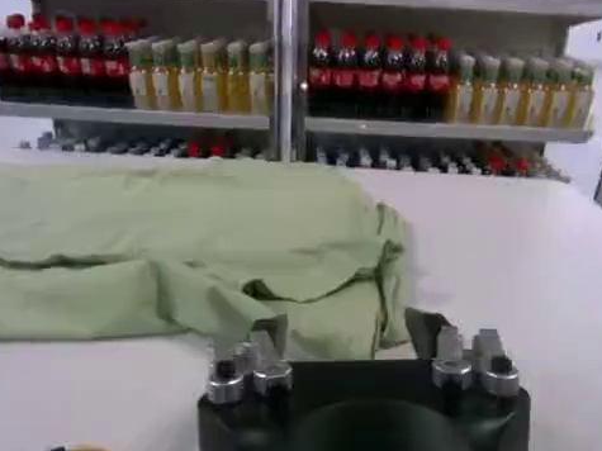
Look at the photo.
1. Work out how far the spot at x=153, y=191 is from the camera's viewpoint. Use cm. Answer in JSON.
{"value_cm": 50.6}
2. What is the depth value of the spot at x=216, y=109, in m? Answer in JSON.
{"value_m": 1.320}
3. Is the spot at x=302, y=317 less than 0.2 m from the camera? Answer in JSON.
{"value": false}
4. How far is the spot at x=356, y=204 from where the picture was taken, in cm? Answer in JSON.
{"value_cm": 47.6}
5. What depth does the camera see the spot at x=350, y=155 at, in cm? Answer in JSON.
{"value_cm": 146.7}
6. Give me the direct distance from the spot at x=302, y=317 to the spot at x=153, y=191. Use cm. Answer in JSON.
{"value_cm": 30.2}
